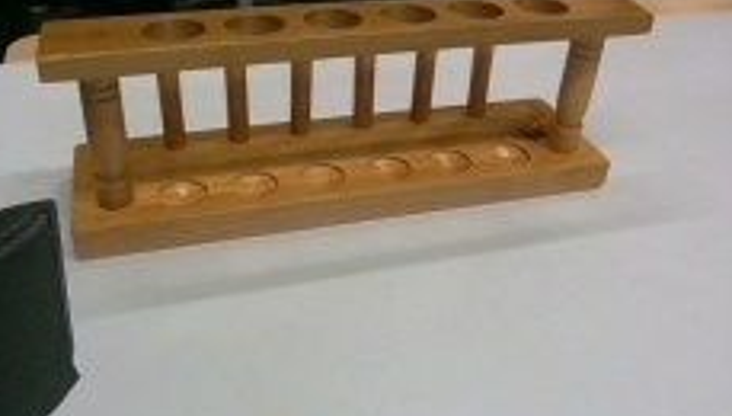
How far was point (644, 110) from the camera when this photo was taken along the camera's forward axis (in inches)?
16.08

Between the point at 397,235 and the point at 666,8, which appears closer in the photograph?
the point at 397,235

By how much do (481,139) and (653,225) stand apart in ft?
0.287

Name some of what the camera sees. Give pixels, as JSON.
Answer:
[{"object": "empty wooden tube rack", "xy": [337, 107]}]

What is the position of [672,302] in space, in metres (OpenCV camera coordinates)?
(0.119, 0.037, 0.273)

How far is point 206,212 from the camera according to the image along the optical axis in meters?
0.280

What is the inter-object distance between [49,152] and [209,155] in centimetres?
8.6

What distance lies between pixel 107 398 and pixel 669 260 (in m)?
0.227

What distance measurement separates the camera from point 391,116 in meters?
0.354

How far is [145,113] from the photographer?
0.370m

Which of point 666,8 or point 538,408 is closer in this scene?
point 538,408

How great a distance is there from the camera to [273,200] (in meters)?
0.290

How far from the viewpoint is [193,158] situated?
310 mm

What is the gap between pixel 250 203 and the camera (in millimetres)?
286

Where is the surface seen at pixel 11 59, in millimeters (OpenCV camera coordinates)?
(-241, -101, 461)

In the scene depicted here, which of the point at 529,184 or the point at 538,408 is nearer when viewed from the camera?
the point at 538,408

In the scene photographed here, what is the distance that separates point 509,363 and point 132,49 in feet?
0.554

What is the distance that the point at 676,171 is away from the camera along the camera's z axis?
35.5 cm
